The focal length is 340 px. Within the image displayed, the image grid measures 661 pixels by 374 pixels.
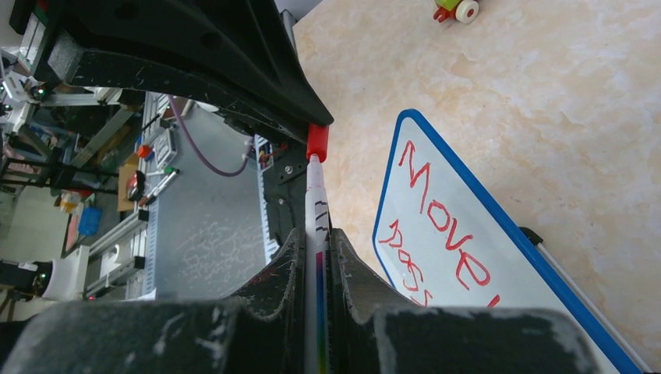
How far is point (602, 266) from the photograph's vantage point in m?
0.291

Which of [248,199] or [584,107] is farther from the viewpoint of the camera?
[248,199]

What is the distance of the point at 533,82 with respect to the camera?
0.371 m

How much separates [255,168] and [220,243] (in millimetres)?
152

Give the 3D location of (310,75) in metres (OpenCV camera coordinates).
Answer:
(-0.037, -0.207, 0.614)

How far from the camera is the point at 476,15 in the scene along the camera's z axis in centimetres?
43.8

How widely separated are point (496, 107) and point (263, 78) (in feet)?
1.064

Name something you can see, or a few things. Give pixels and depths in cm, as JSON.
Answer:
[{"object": "white marker", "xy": [316, 210], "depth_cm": 14.6}, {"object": "cap", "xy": [316, 143], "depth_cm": 18.1}]

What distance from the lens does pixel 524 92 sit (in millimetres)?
374

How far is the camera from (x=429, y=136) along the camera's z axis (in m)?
0.228

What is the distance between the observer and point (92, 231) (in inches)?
120.95

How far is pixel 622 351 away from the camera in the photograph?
0.465 feet

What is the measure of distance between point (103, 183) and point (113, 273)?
108.93 inches

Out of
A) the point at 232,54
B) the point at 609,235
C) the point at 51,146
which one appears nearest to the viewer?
the point at 232,54

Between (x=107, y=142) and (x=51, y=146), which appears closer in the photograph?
(x=51, y=146)

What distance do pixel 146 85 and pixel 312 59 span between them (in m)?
0.524

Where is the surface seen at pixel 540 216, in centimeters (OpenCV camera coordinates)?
(20.7, 2.6, 33.0)

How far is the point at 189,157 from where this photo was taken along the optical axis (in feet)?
2.584
